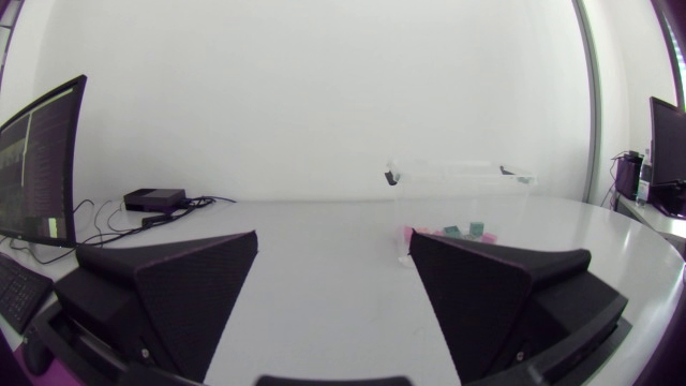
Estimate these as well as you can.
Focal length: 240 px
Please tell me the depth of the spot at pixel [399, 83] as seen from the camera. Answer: Roughly 28.9 inches.
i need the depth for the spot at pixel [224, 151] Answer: Roughly 30.3 inches.
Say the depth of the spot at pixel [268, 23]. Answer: Roughly 26.9 inches.
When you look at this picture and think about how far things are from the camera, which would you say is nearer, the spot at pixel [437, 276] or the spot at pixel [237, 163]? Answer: The spot at pixel [437, 276].
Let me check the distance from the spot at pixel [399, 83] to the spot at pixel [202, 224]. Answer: Roughly 29.1 inches.
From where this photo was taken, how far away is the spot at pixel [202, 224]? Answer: Roughly 23.4 inches.
